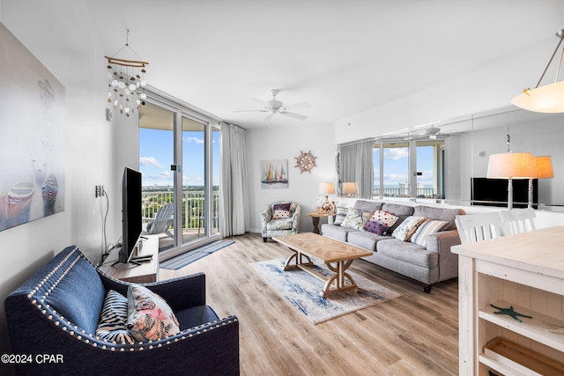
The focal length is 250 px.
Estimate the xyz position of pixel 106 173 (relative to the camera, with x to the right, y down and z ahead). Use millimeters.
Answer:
(-1777, -151, 2494)

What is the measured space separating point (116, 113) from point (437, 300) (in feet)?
13.8

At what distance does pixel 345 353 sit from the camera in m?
1.80

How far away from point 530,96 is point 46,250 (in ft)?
8.74

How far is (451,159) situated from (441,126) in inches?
19.3

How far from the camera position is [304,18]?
80.2 inches

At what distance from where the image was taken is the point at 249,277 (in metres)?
3.24

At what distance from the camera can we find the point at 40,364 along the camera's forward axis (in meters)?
0.77

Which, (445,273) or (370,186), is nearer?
(445,273)

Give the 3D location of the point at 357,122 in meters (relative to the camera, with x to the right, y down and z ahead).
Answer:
(1.51, -1.31, 4.95)

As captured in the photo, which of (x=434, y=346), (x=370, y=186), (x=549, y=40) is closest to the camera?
(x=434, y=346)

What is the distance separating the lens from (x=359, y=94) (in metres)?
3.89

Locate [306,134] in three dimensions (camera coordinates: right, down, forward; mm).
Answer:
(581, -1288, 5914)

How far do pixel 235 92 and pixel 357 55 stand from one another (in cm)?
185

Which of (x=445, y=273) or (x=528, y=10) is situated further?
(x=445, y=273)

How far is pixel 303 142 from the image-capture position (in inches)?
234

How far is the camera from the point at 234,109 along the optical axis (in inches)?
181

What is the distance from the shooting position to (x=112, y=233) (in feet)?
8.75

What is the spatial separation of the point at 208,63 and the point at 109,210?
1943 mm

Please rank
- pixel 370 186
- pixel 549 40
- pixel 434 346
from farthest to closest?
pixel 370 186 → pixel 549 40 → pixel 434 346

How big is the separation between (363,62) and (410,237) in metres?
2.27

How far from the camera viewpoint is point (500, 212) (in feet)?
5.72

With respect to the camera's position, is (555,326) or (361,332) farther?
(361,332)
